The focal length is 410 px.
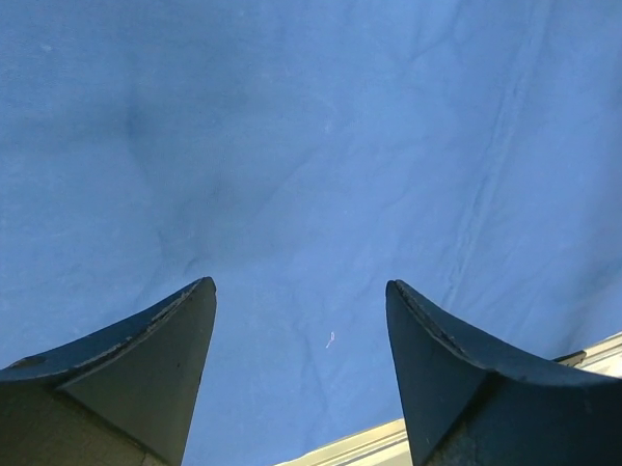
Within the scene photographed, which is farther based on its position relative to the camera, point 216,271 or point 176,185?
point 216,271

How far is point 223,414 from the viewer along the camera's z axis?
0.340 meters

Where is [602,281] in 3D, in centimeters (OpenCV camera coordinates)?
(42.0, 7.0, 57.4)

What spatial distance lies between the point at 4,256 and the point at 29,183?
0.144 ft

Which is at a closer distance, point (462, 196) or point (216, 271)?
point (216, 271)

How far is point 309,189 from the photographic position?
11.02 inches

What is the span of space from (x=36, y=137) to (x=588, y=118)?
1.476ft

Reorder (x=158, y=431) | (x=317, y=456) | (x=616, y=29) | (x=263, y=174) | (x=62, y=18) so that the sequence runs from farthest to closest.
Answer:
1. (x=317, y=456)
2. (x=616, y=29)
3. (x=263, y=174)
4. (x=62, y=18)
5. (x=158, y=431)

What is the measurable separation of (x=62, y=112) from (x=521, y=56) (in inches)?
12.47

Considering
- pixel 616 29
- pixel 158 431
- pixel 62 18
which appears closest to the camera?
pixel 158 431

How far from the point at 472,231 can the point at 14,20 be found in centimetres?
36.2

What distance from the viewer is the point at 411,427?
10.9cm

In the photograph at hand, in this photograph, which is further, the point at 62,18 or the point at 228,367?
the point at 228,367

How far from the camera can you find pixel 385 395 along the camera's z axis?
1.451ft

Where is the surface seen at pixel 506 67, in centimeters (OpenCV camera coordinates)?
(15.0, -12.7, 31.1)

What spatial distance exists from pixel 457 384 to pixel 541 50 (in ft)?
1.108

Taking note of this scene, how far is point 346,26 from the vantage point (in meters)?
0.240

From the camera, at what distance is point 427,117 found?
0.298 meters

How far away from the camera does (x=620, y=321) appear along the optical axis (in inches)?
26.90

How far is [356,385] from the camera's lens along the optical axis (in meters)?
0.410

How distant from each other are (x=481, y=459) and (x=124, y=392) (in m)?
0.066

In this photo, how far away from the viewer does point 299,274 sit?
1.014 feet

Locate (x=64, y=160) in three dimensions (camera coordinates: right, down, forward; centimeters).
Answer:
(-12.5, -3.7, 20.6)
